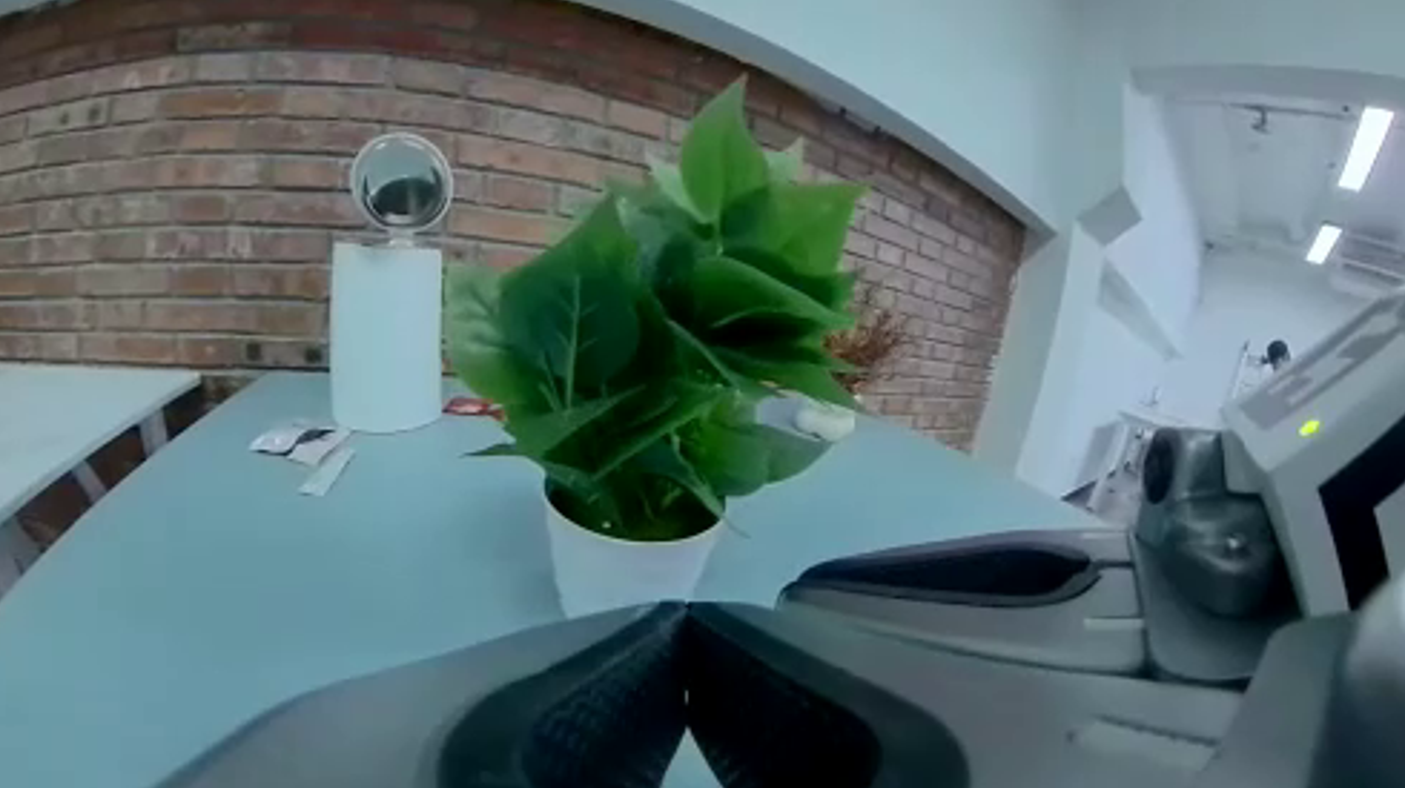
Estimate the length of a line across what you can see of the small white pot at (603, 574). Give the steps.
True span ≈ 7.8 cm
Opposite edges: (552, 556), (697, 575)
Span in pixels = sqrt((697 - 552)^2 + (575 - 556)^2) = 146 px
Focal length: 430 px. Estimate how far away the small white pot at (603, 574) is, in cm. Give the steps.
Depth = focal length * true span / span in pixels = 430 * 7.8 / 146 = 23.0 cm
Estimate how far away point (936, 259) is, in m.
1.094
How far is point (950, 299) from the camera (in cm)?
117.1
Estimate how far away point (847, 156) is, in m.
0.877
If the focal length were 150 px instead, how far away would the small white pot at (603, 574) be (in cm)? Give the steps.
Depth = focal length * true span / span in pixels = 150 * 7.8 / 146 = 8.0 cm
